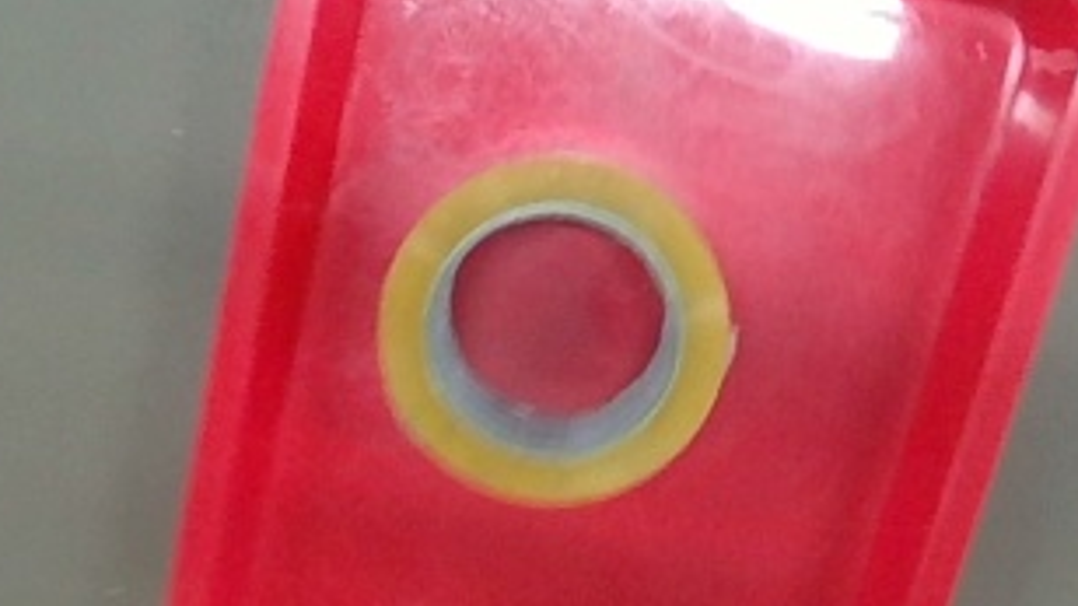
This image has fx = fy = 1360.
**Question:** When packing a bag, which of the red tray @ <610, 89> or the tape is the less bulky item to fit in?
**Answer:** the tape

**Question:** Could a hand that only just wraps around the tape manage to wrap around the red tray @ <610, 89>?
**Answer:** no

